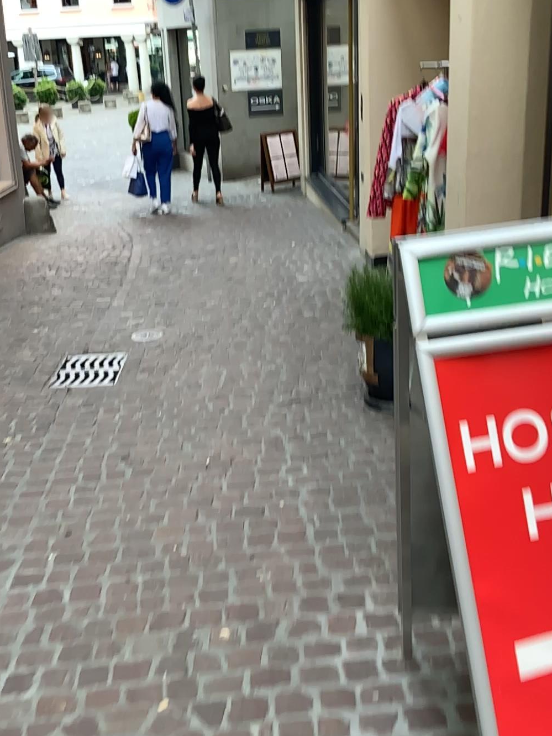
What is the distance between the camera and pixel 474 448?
1754 mm

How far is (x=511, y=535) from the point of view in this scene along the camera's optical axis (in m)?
1.77

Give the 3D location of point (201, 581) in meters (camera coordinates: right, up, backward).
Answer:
(-0.23, -0.66, -2.75)

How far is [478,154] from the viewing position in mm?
3661

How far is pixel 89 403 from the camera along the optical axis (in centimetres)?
434

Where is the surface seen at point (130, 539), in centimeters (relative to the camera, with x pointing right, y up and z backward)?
(-50, -58, -303)

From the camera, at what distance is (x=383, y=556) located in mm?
2835

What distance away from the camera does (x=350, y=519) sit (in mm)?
3080

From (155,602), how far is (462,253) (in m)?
1.50

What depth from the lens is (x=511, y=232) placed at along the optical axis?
174 cm

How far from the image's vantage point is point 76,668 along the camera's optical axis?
239 centimetres

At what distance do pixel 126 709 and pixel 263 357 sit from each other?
2.84m

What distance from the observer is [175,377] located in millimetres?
4638

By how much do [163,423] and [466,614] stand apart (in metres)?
2.48

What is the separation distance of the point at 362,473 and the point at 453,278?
1.79 meters

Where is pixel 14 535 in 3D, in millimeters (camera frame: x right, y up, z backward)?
(-918, -587, -3111)
